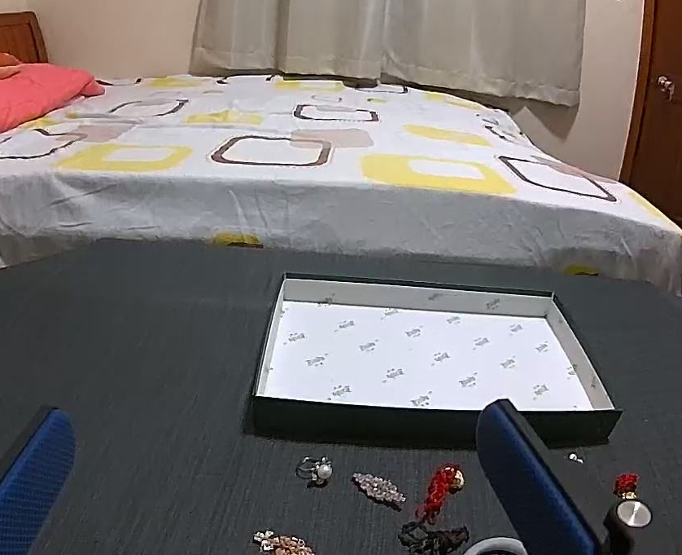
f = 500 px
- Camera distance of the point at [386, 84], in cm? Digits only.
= 198.3
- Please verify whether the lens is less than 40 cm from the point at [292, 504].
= Yes
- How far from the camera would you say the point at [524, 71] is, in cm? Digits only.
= 190.0
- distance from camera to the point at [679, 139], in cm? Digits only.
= 203.2
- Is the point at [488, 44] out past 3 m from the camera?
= No
